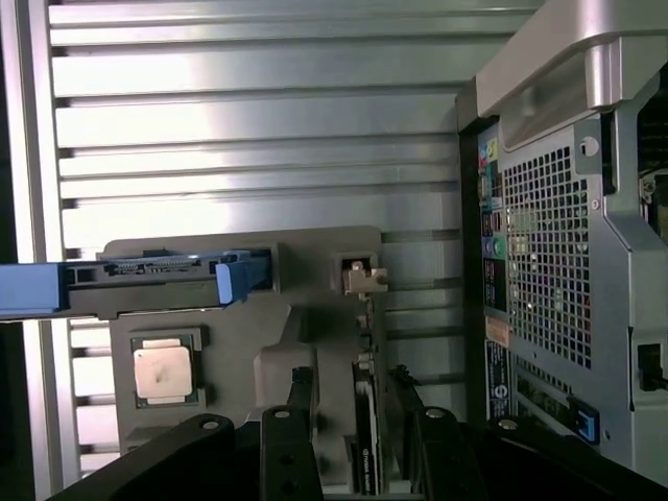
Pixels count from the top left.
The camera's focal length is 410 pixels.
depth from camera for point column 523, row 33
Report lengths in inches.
8.3 in or so.

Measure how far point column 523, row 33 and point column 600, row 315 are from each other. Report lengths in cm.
Roughly 14.7 cm.

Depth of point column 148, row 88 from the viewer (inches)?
12.9 in or so.

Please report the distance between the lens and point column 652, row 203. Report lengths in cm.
Close to 31.7 cm.

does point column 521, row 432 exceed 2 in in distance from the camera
Yes.

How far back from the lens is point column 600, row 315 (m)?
Roughly 0.187 m from the viewpoint.

